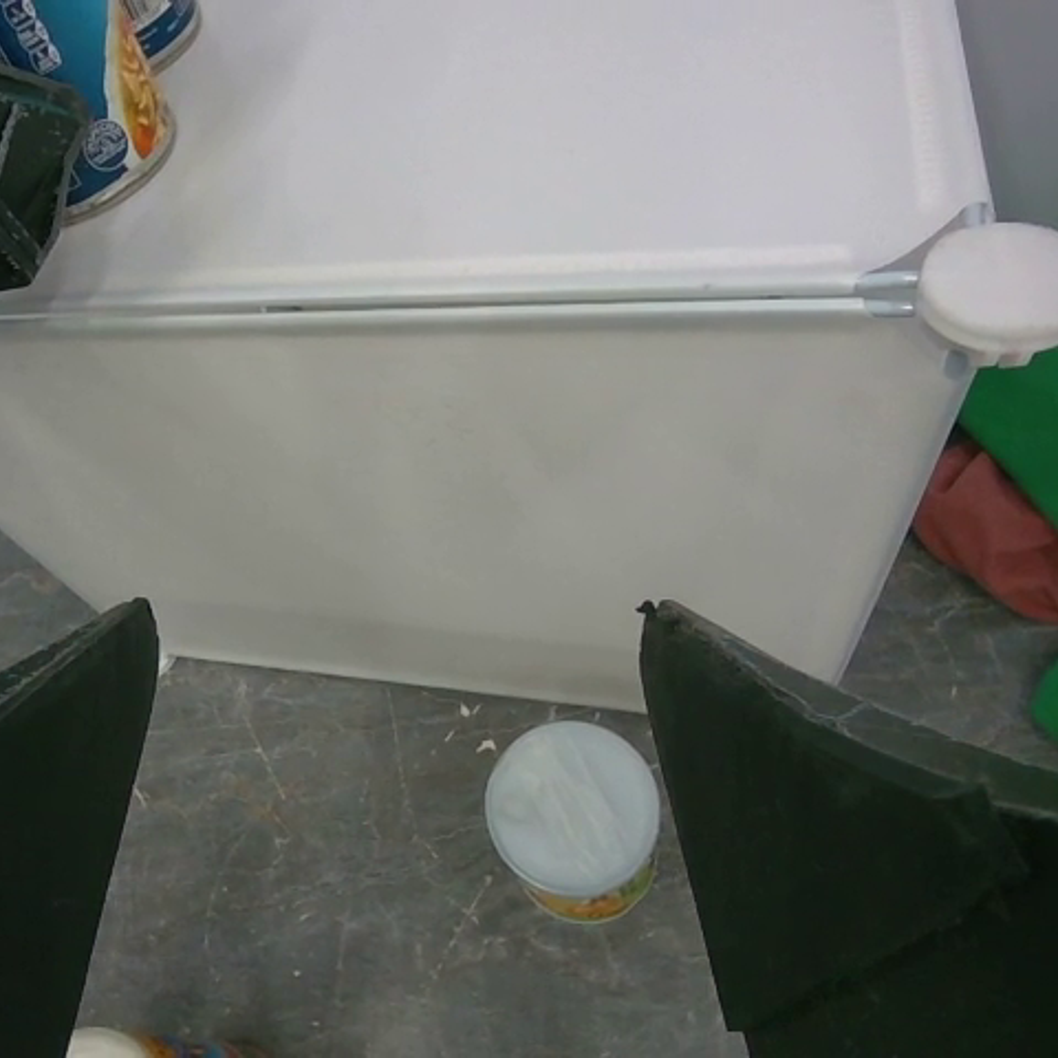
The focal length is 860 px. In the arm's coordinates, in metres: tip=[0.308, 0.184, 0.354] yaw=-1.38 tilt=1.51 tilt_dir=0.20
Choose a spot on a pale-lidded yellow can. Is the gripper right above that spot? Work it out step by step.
Pale-lidded yellow can: at (574, 821)
Where the gripper would land: (575, 959)
Gap right in the picture ≈ 0.013 m
Gap up in the picture ≈ 0.040 m
Picture right, in the arm's axes = (cos(yaw), sin(yaw)) = (cos(-1.38), sin(-1.38)) = (0.190, -0.982)
Picture up, in the arm's axes = (-sin(yaw), cos(yaw)) = (0.982, 0.190)
Move = gap right · picture right + gap up · picture up = 0.013 · (0.190, -0.982) + 0.040 · (0.982, 0.190) = (0.042, -0.005) m
New position = tip + move = (0.308, 0.184) + (0.042, -0.005) = (0.350, 0.179) m
Distance to move = √(0.042² + (-0.005)²) = 0.042 m
Lined up (within 0.02 m)? 0.042 ≥ 0.02, so no
